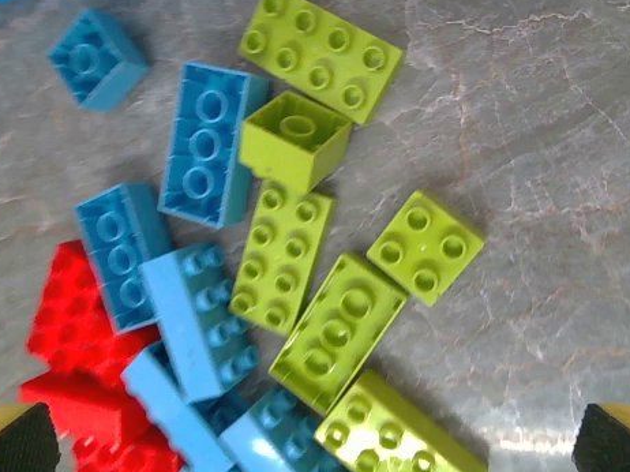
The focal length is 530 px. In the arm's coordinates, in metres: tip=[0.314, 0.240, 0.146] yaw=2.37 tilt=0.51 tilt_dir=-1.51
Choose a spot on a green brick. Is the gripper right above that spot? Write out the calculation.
Green brick: pixel (293, 139)
Going straight down, the gripper lands at: (429, 289)
Error right in the picture ~ -0.051 m
Error up in the picture ~ 0.055 m
Picture right, in the arm's axes = (cos(yaw), sin(yaw)) = (cos(2.37), sin(2.37)) = (-0.717, 0.697)
Picture up, in the arm's axes = (-sin(yaw), cos(yaw)) = (-0.697, -0.717)
Move = error right * picture right + error up * picture up = -0.051 * (-0.717, 0.697) + 0.055 * (-0.697, -0.717) = (-0.002, -0.075) m
Goal = tip + move = (0.314, 0.240) + (-0.002, -0.075) = (0.312, 0.165) m
Distance to move = sqrt((-0.002)**2 + (-0.075)**2) = 0.075 m
Lined up (within 0.02 m)? 0.075 >= 0.02, so no
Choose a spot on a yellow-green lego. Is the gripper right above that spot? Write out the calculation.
Yellow-green lego: pixel (344, 67)
Going straight down, the gripper lands at: (429, 289)
Error right in the picture ~ -0.037 m
Error up in the picture ~ 0.084 m
Picture right, in the arm's axes = (cos(yaw), sin(yaw)) = (cos(2.37), sin(2.37)) = (-0.717, 0.697)
Picture up, in the arm's axes = (-sin(yaw), cos(yaw)) = (-0.697, -0.717)
Move = error right * picture right + error up * picture up = -0.037 * (-0.717, 0.697) + 0.084 * (-0.697, -0.717) = (-0.032, -0.086) m
Goal = tip + move = (0.314, 0.240) + (-0.032, -0.086) = (0.282, 0.154) m
Distance to move = sqrt((-0.032)**2 + (-0.086)**2) = 0.092 m
Lined up (within 0.02 m)? 0.092 >= 0.02, so no
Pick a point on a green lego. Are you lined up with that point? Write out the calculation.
Green lego: pixel (375, 430)
Going straight down, the gripper lands at: (429, 289)
Error right in the picture ~ -0.020 m
Error up in the picture ~ -0.060 m
Picture right, in the arm's axes = (cos(yaw), sin(yaw)) = (cos(2.37), sin(2.37)) = (-0.717, 0.697)
Picture up, in the arm's axes = (-sin(yaw), cos(yaw)) = (-0.697, -0.717)
Move = error right * picture right + error up * picture up = -0.020 * (-0.717, 0.697) + (-0.060) * (-0.697, -0.717) = (0.056, 0.029) m
Goal = tip + move = (0.314, 0.240) + (0.056, 0.029) = (0.370, 0.269) m
Distance to move = sqrt(0.056**2 + 0.029**2) = 0.063 m
Lined up (within 0.02 m)? 0.063 >= 0.02, so no
